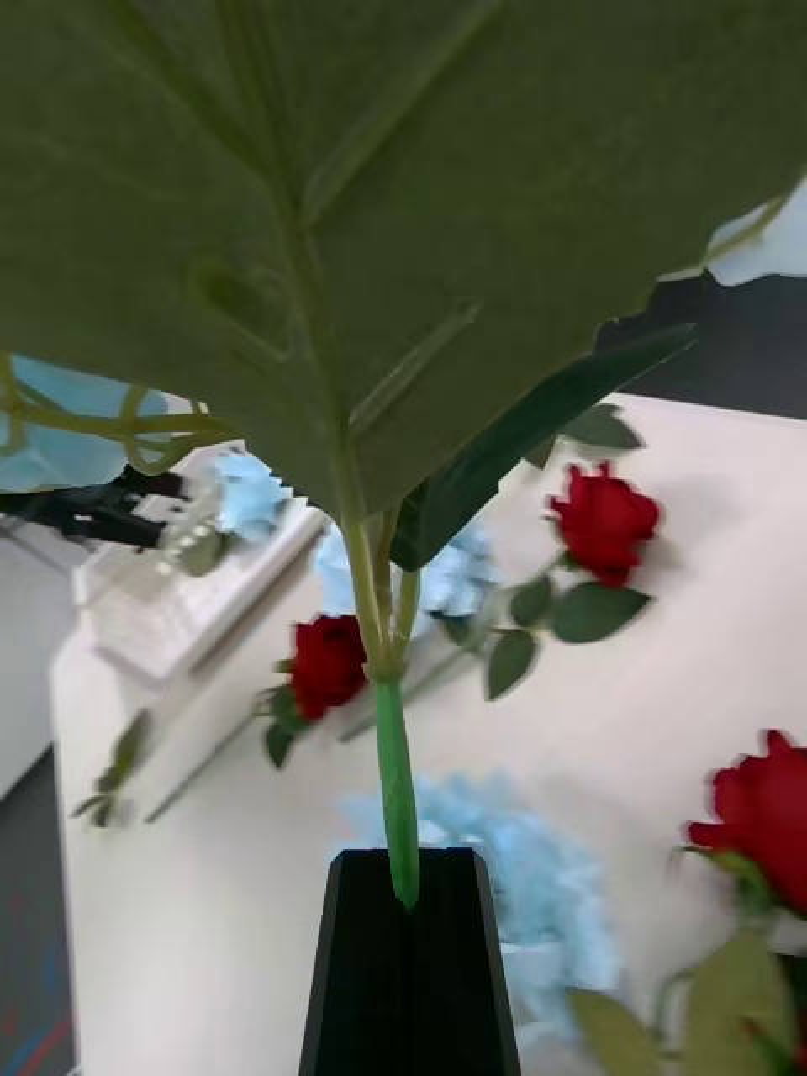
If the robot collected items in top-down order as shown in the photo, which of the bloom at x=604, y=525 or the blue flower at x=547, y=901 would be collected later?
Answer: The blue flower
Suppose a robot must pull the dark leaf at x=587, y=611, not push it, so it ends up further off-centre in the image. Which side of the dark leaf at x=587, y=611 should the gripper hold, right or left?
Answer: Right
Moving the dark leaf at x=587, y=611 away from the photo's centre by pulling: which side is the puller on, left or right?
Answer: Right
